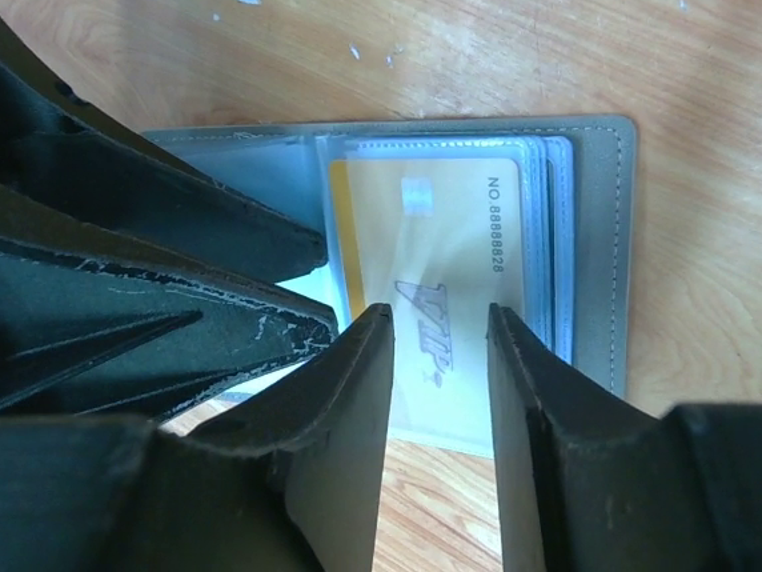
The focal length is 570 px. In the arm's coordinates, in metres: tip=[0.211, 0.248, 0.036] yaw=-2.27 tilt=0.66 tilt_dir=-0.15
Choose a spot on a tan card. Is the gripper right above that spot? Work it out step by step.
Tan card: pixel (426, 211)
Where the gripper would land: (432, 304)
Error right in the image ≈ -0.001 m
Error up in the image ≈ 0.026 m
Image right, in the arm's axes = (cos(yaw), sin(yaw)) = (cos(-2.27), sin(-2.27)) = (-0.644, -0.765)
Image up, in the arm's axes = (-sin(yaw), cos(yaw)) = (0.765, -0.644)
Move = error right · image right + error up · image up = -0.001 · (-0.644, -0.765) + 0.026 · (0.765, -0.644) = (0.021, -0.016) m
Target = tip + move = (0.211, 0.248) + (0.021, -0.016) = (0.232, 0.232) m
Length of the move = √(0.021² + (-0.016)²) = 0.026 m
Lined up (within 0.02 m)? 0.026 ≥ 0.02, so no
